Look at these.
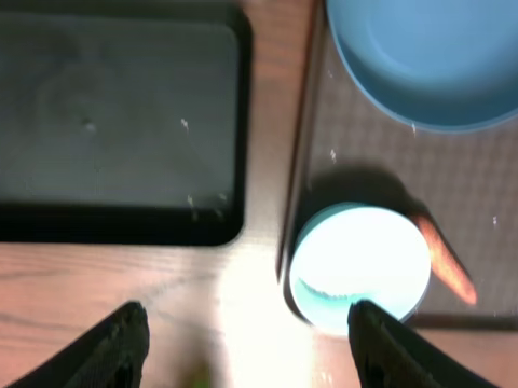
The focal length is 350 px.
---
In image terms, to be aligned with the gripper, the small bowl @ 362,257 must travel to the left.
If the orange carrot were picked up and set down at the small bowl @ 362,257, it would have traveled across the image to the left.
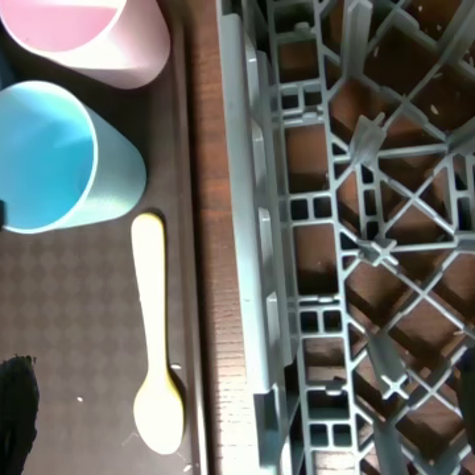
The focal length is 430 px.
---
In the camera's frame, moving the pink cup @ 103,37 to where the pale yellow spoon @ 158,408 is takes 14 millimetres to the right, 209 millimetres down and 72 millimetres forward.
